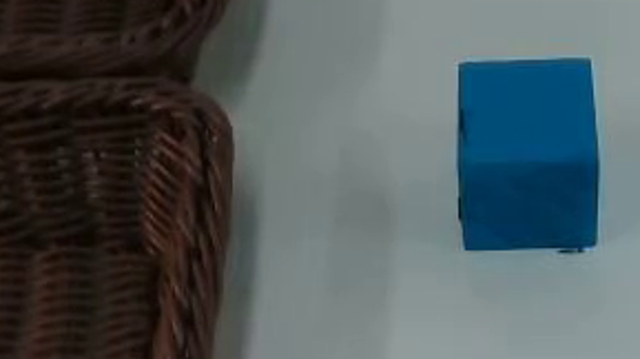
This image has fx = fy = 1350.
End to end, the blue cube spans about 67 millimeters.
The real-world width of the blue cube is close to 46 millimeters.
